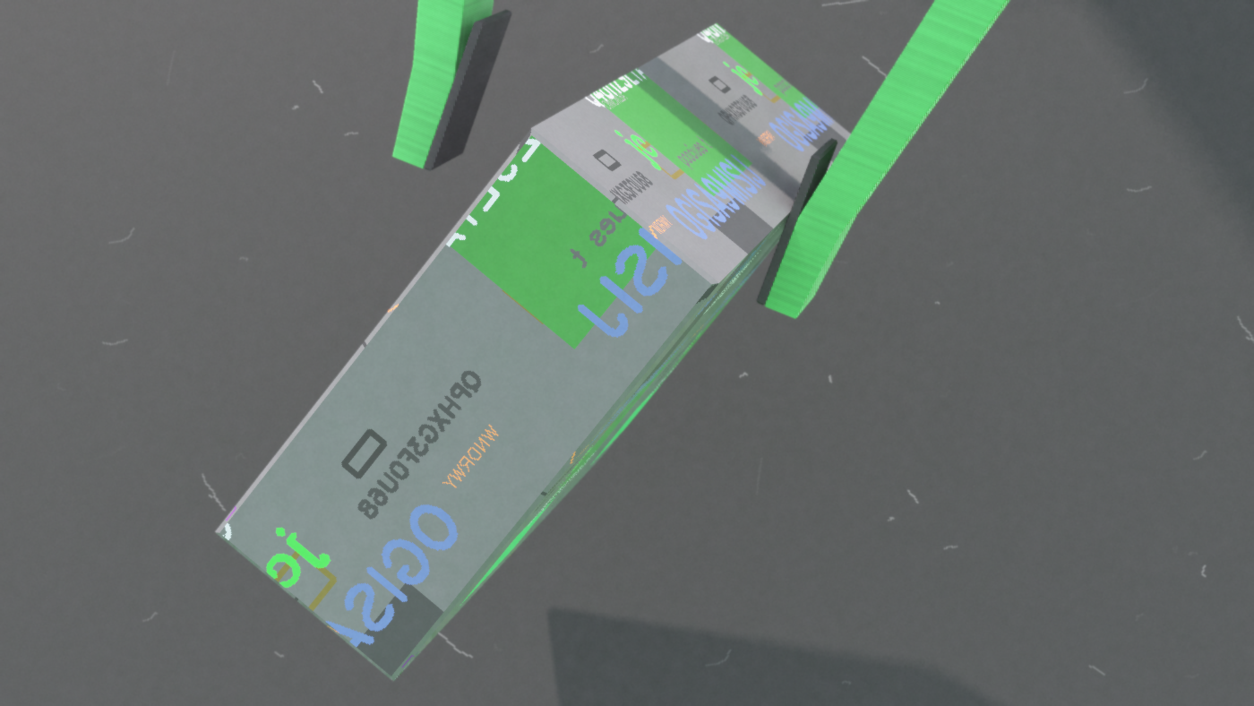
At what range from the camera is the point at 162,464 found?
74.7cm

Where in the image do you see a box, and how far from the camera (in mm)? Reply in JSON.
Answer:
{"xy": [529, 342], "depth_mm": 539}

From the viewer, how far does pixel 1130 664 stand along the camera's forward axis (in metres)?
0.734

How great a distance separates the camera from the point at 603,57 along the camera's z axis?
0.777 meters

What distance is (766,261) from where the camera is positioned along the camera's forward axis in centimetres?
76.2

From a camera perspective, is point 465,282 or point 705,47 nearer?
point 465,282

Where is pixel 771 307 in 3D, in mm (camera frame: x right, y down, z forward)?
(26, -8, 606)

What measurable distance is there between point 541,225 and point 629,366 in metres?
0.027

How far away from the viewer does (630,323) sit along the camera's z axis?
0.535 m

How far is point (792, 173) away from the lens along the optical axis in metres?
0.629

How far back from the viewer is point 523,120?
772mm

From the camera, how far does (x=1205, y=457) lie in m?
0.749

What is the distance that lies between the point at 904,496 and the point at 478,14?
18.2cm

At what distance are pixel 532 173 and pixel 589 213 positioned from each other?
0.011 meters

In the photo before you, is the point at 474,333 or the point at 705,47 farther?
the point at 705,47

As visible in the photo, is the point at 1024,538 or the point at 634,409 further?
the point at 1024,538

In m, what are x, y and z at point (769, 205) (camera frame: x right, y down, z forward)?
(0.026, -0.026, 0.596)

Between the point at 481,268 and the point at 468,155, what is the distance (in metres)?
0.234
